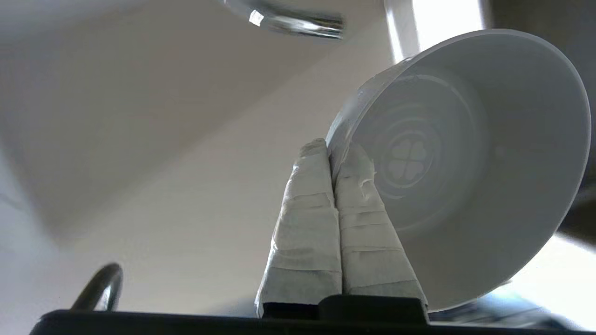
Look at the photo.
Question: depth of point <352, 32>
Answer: ~54.1 cm

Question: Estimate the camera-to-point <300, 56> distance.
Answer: ~53.8 cm

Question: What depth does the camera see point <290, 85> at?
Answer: ~54.6 cm

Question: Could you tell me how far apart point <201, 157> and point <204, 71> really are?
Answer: ~16.1 cm

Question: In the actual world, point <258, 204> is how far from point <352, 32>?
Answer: ~36.5 cm

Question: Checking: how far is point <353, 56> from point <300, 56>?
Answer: ~9.9 cm

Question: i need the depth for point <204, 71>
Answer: ~53.7 cm

